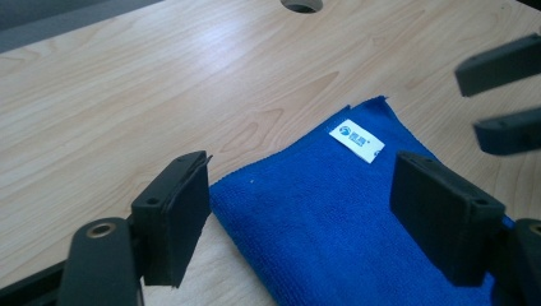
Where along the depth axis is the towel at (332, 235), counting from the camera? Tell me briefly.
Close to 165 millimeters.
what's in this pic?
A folded blue cloth with a small white tag lies on a light wood-look surface, with black gripper parts reaching in at the edges.
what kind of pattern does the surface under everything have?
It has a light wood-grain pattern.
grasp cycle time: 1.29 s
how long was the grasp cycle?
The grasp cycle took 1.29 s.
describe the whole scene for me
The camera looks down at a pale wood-grain tabletop with a blue cloth lying on it, a white label near one corner. Black gripper fingers come in from the left and right sides. A round hole in the surface is partly visible at the top, and there's a dark grey area in the upper left.
